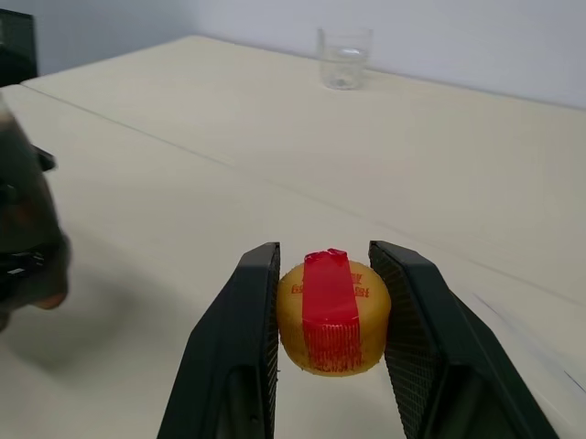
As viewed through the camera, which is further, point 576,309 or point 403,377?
point 576,309

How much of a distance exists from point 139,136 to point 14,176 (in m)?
0.309

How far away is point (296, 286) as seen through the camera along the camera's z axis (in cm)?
7.9

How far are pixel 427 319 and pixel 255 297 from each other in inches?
1.23

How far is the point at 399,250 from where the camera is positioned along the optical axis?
0.282 ft

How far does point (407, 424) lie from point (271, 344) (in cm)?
3.4

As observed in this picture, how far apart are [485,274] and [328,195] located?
142 mm

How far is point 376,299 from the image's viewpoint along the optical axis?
75mm

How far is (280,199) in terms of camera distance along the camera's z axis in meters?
0.322

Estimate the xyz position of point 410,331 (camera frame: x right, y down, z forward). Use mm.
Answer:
(24, 21, 68)

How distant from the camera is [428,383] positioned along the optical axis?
62 millimetres

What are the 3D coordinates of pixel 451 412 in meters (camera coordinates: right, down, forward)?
(0.029, 0.034, 0.062)

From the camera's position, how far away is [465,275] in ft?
0.834

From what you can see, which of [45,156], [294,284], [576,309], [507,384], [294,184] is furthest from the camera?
[294,184]

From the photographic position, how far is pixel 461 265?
262mm

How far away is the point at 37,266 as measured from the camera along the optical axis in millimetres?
147

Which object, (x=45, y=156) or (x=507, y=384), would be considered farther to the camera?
(x=45, y=156)

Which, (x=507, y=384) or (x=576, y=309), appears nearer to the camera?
(x=507, y=384)

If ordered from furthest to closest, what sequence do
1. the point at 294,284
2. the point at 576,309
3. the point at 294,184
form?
1. the point at 294,184
2. the point at 576,309
3. the point at 294,284

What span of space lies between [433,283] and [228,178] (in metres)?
0.295

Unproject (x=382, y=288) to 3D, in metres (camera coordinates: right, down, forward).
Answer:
(0.021, 0.015, 0.079)

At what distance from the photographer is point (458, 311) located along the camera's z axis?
6.5cm
